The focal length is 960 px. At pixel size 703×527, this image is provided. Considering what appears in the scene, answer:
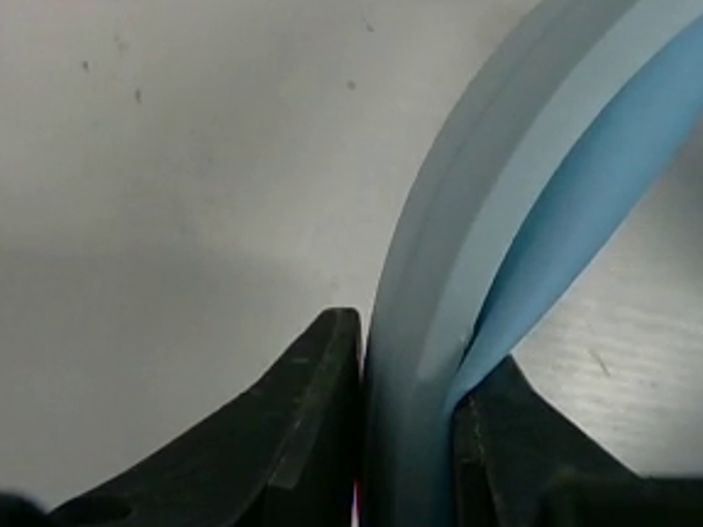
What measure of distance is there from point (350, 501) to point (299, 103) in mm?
104

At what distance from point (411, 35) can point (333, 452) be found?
0.124 m

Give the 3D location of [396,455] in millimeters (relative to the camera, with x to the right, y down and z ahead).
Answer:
(6, 23, 114)

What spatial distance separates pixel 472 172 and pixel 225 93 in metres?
0.097

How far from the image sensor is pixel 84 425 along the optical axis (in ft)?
0.637

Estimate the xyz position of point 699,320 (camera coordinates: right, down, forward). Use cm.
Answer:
(8.2, 1.4, 21.8)

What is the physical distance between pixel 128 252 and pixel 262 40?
52 millimetres

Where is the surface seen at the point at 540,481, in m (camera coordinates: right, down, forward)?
(0.016, 0.018, 0.080)

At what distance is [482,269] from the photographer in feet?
0.363

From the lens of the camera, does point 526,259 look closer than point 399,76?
Yes

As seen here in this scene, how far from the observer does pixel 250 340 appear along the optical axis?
0.656 ft

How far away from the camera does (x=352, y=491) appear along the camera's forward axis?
0.398ft

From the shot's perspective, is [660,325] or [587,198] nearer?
[587,198]

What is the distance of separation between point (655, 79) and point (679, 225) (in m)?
0.111

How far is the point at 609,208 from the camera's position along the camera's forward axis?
0.117m

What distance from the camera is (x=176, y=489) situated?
8.2 centimetres

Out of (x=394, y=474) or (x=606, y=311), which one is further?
(x=606, y=311)

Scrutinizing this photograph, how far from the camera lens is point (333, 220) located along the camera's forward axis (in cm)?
20.4

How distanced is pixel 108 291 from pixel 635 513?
172 mm

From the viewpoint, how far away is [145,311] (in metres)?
0.196

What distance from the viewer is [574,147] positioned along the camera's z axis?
113 mm
